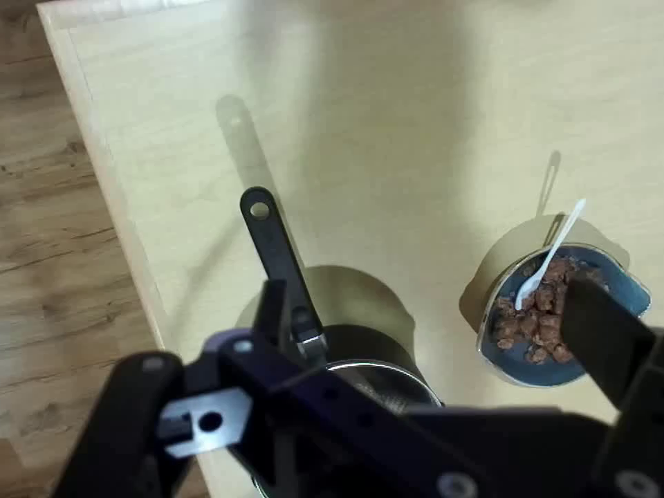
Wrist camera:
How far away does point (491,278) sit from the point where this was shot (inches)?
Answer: The camera is 23.6 inches from point (491,278).
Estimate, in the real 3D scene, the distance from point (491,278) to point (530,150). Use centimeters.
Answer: It's about 15.2 centimeters.
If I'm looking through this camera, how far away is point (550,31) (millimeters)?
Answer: I'd estimate 524 millimeters.
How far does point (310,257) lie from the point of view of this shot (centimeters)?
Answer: Around 55.6 centimeters.
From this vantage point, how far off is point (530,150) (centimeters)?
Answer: Maybe 55.8 centimeters.
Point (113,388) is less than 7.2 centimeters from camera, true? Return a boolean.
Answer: False
